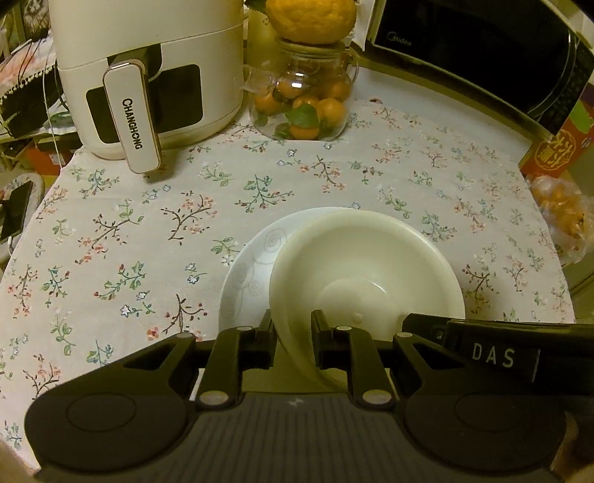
How far away from the viewer does pixel column 358, row 99 sit?
Answer:
Roughly 41.7 cm.
Compare the depth of pixel column 230, row 379 and pixel column 375, row 231. Which is farther?
Answer:
Pixel column 375, row 231.
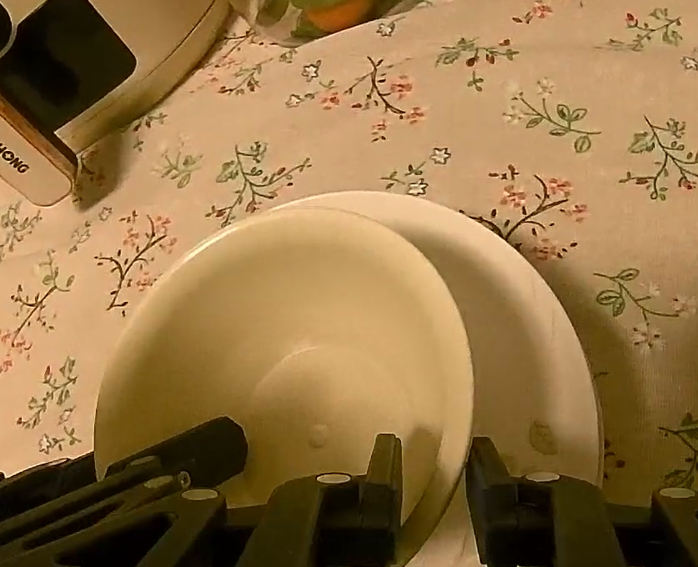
How far away from the viewer does pixel column 35, row 481 sit?
Answer:
Roughly 15.6 cm.
Compare the depth of pixel column 537, row 87 and pixel column 83, row 44. Which is farther?
Answer:
Pixel column 83, row 44.
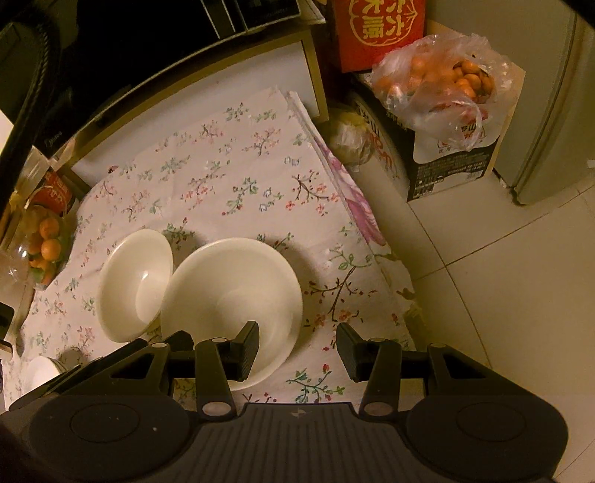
How far away from the viewer does pixel column 270, row 226 sit?
Answer:
Roughly 26.8 cm.
Compare the depth of pixel column 173, row 172 and pixel column 307, row 182. Which is farther?
Answer:
Pixel column 173, row 172.
